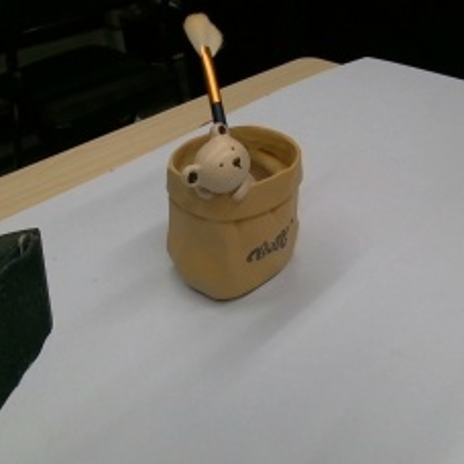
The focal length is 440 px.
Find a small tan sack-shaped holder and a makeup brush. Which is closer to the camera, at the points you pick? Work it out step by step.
Small tan sack-shaped holder: pixel (230, 237), depth ≈ 23.8 cm
Makeup brush: pixel (204, 33), depth ≈ 26.6 cm
Depths: 23.8 < 26.6
Closer: small tan sack-shaped holder
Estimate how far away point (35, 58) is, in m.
1.410
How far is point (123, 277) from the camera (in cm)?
28.8
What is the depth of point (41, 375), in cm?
23.4
